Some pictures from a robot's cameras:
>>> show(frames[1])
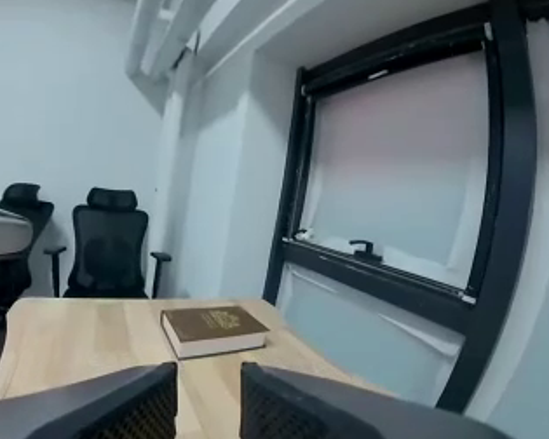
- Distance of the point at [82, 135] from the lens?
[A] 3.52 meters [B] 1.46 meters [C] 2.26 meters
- [B] 1.46 meters
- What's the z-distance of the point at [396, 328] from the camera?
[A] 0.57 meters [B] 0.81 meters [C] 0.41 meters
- [B] 0.81 meters
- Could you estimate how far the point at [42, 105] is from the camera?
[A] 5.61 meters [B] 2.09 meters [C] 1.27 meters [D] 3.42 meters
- [C] 1.27 meters
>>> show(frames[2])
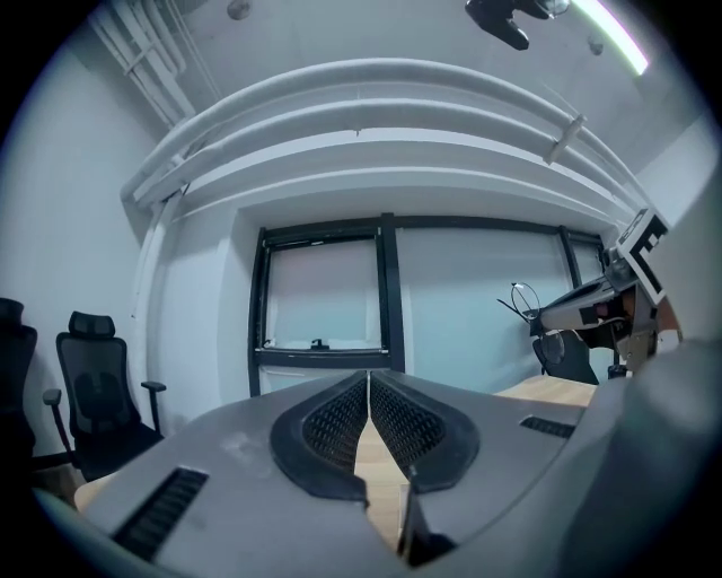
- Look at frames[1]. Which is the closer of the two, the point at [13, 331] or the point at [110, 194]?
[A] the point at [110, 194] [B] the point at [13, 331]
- [B] the point at [13, 331]
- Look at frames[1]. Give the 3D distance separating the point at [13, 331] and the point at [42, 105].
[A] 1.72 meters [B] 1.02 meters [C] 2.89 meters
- [A] 1.72 meters
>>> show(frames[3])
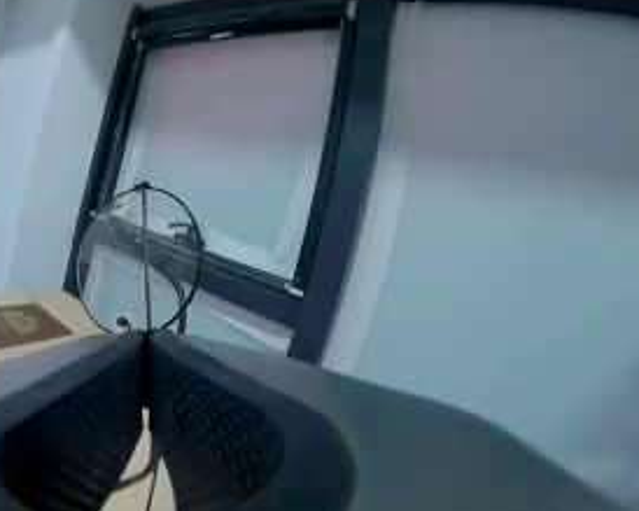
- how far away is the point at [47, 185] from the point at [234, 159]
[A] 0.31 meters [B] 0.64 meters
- [B] 0.64 meters
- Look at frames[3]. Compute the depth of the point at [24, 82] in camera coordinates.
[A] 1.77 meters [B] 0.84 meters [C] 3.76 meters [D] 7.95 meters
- [B] 0.84 meters
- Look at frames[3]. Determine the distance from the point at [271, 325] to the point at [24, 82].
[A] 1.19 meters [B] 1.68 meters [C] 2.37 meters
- [A] 1.19 meters
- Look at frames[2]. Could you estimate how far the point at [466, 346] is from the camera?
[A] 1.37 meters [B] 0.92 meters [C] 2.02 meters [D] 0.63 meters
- [B] 0.92 meters
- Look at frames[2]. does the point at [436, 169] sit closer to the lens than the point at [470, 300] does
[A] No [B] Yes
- [B] Yes
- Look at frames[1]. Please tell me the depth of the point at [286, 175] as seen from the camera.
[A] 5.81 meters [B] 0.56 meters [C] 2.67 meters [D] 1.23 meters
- [D] 1.23 meters
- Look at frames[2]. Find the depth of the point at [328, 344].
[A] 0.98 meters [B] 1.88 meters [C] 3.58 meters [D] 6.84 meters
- [A] 0.98 meters
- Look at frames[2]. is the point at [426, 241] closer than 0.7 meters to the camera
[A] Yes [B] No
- [B] No
